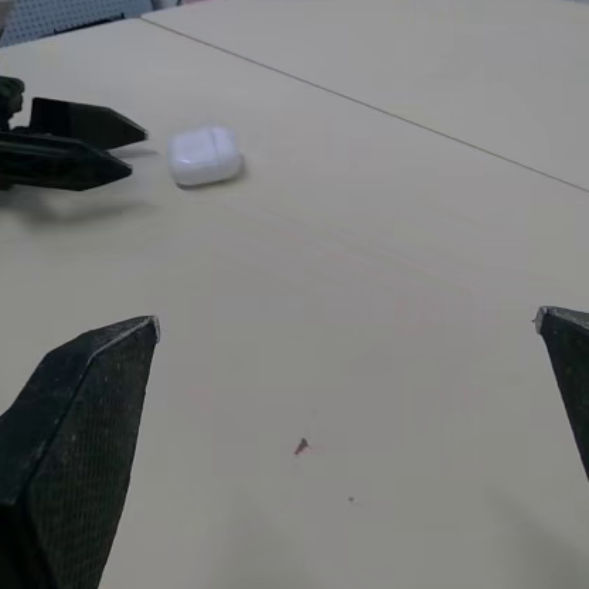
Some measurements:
Q1. what depth is the case at
[inches]
A1. Roughly 13.5 in.

Q2. Can you estimate how wide the case actually is? [inches]
A2. I'd put it at 1.7 in.

